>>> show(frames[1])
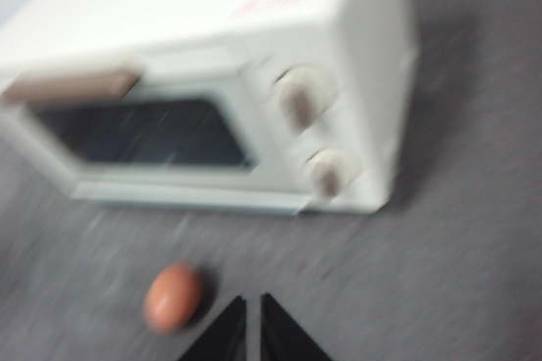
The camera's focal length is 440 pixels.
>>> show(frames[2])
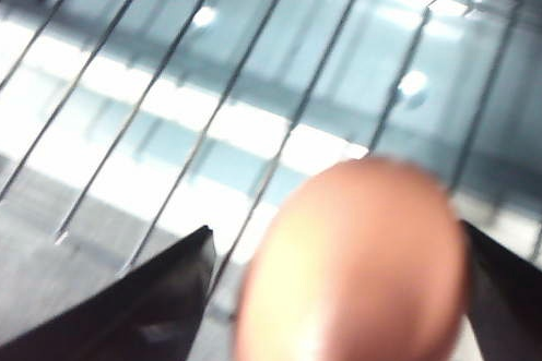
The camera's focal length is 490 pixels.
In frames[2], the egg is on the right.
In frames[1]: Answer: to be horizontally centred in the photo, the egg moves right.
